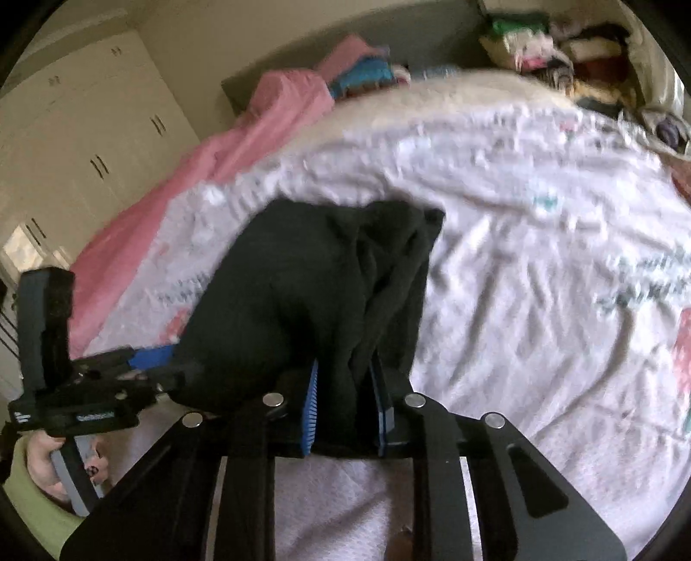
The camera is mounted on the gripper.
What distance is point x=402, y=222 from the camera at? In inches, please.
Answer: 7.4 in
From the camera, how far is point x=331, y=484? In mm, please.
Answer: 128 mm
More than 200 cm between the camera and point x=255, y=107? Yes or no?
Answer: No
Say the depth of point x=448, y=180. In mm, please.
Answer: 301 mm
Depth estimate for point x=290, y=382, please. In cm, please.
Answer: 8.9 cm
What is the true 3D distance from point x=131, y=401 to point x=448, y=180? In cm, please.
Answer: 38.2 cm
